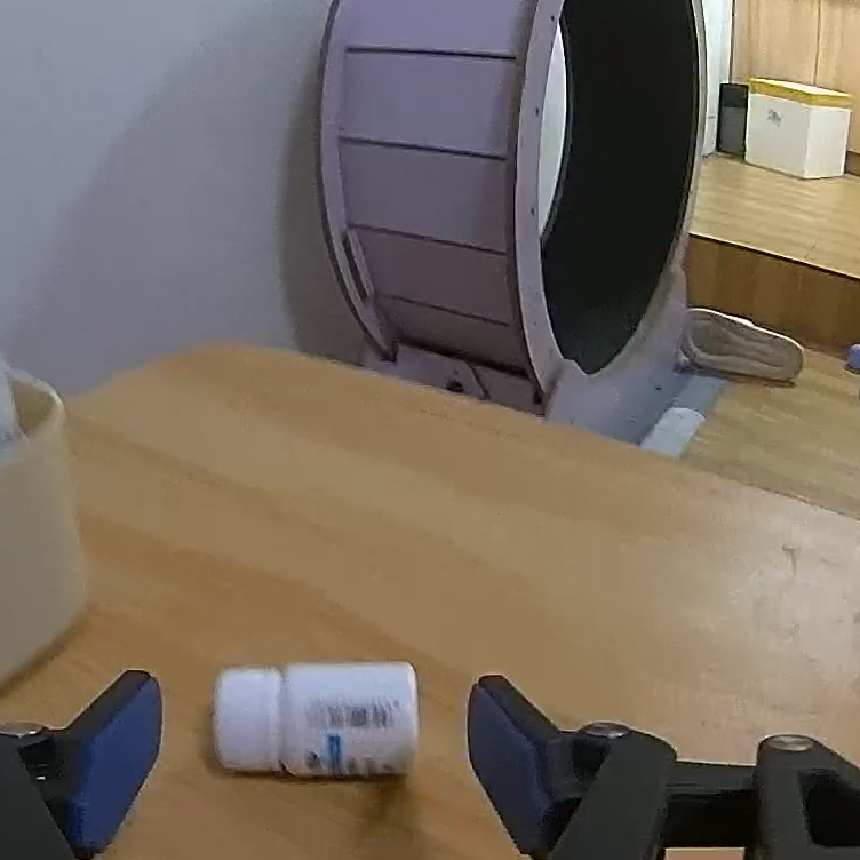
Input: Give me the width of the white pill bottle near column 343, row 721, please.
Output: 0.03 m
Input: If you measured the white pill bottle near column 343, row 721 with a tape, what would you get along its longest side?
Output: 0.05 m
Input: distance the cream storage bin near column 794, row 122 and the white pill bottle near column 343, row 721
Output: 3.03 m
